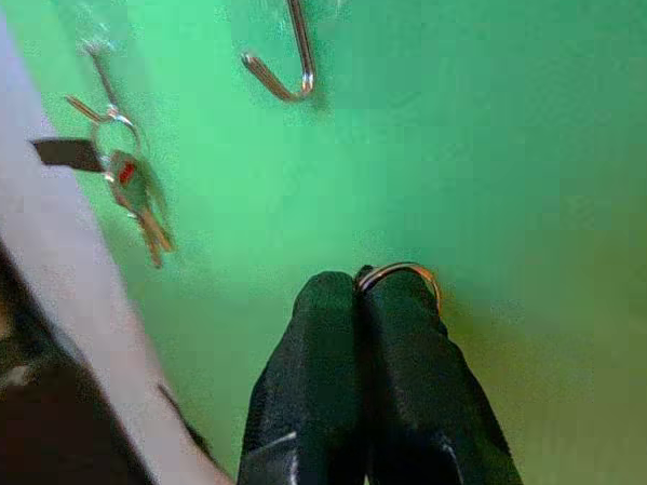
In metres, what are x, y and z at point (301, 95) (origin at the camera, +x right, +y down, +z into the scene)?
(-0.005, -0.032, 0.096)

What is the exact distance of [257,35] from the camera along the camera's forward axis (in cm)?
9.9

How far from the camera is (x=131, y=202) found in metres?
0.166

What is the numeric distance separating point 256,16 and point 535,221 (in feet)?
0.237

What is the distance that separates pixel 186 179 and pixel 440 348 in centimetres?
11.5

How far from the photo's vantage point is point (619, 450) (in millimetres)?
86

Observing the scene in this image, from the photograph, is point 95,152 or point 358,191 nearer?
point 358,191

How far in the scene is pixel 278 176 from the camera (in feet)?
0.385

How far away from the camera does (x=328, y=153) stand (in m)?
0.101

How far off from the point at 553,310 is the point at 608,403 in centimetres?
2.1

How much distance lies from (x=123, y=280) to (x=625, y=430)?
10.42 inches

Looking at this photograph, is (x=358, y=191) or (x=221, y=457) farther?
(x=221, y=457)

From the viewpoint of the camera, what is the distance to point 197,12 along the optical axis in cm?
10.9

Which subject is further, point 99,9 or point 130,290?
point 130,290

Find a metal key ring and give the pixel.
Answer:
(417, 271)

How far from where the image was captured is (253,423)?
6.3 centimetres

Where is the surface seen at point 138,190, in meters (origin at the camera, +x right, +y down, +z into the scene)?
(-0.071, -0.020, 0.168)

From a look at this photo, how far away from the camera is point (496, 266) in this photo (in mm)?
85
